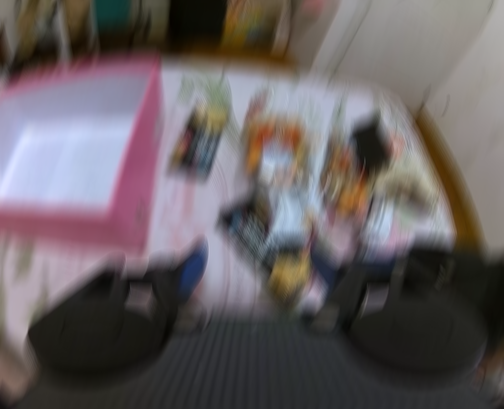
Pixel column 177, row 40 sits 47.4 inches from the camera.
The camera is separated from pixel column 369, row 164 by 12.4 inches.
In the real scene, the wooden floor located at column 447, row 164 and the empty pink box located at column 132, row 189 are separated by 67.2 inches, point to point.
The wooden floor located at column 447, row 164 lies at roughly 45.7 inches from the camera.
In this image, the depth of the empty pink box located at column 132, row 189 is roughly 7.3 inches.
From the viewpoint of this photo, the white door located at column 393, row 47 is 38.6 inches away.
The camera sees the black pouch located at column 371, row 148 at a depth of 13.0 inches.
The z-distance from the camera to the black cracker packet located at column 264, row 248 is 9.4 inches.
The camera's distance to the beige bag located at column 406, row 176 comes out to 11.9 inches.
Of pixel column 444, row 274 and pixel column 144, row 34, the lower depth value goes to pixel column 444, row 274.
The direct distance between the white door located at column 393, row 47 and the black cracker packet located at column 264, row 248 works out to 55.6 inches.
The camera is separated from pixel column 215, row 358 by 1.7 inches.
